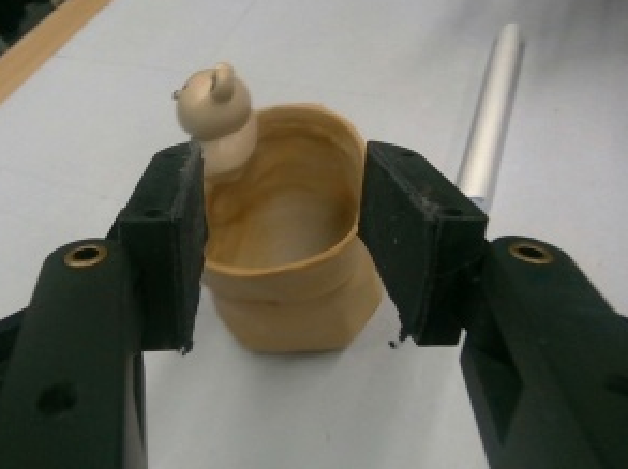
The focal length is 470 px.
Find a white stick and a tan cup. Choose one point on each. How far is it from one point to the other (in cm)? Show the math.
White stick: at (479, 172), depth ≈ 23.0 cm
Tan cup: at (288, 277), depth ≈ 14.1 cm
Difference across the image ≈ 10.8 cm
Depth difference = 23.0 - 14.1 = 8.9 cm
Distance = sqrt(difference across the image^2 + depth difference^2) = sqrt(10.8^2 + 8.9^2) = 14.0 cm
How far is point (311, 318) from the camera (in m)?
0.167
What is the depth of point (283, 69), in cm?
32.6
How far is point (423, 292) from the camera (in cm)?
8.3
